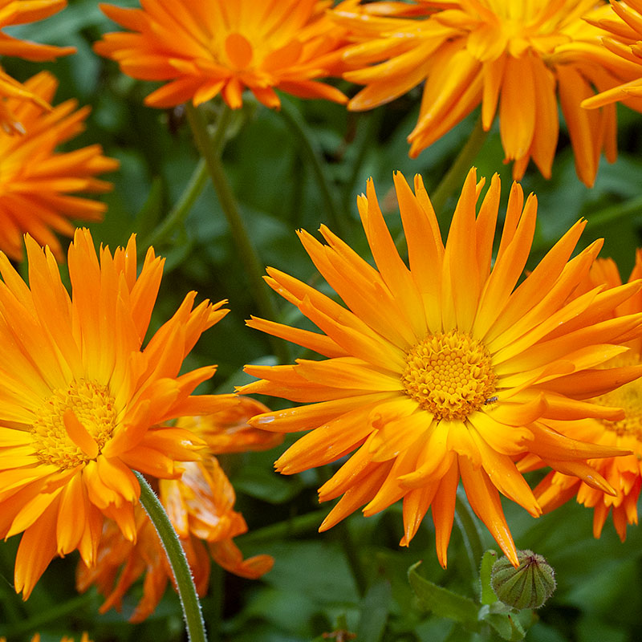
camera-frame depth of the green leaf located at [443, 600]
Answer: Around 0.228 m.
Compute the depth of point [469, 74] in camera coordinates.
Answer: Around 0.245 m.
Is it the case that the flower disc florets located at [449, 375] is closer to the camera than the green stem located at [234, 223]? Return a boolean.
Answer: True
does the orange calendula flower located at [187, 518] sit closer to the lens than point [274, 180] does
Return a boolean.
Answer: True
